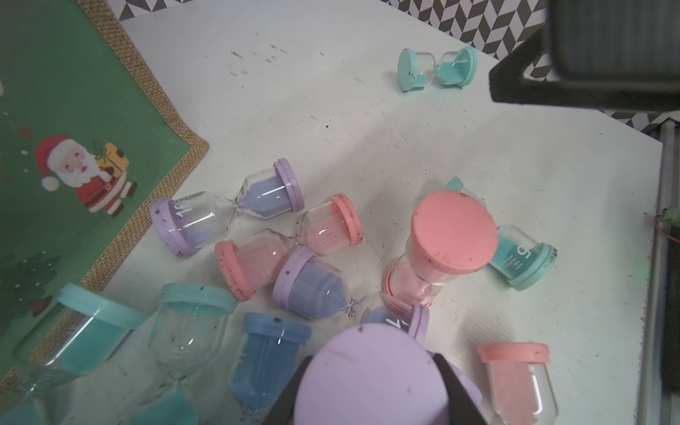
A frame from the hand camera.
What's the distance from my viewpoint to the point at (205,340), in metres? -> 0.15 metres
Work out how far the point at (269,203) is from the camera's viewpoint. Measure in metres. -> 0.20 metres
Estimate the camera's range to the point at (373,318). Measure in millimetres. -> 167 millimetres
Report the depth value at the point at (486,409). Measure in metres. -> 0.16 metres
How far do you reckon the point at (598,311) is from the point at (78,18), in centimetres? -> 43 centimetres
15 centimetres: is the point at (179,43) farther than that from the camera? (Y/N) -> Y
